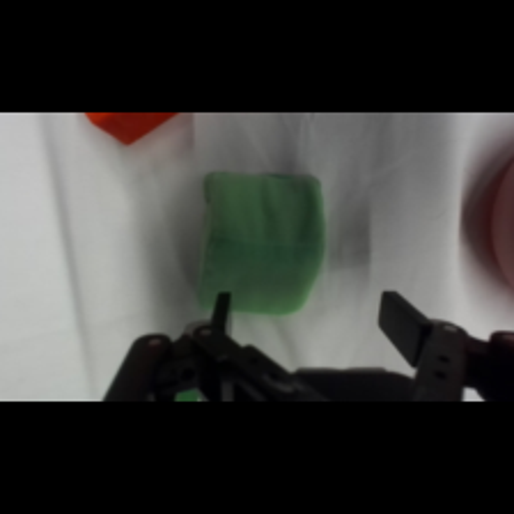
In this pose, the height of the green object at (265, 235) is 39 millimeters.
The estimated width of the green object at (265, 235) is 70 millimeters.
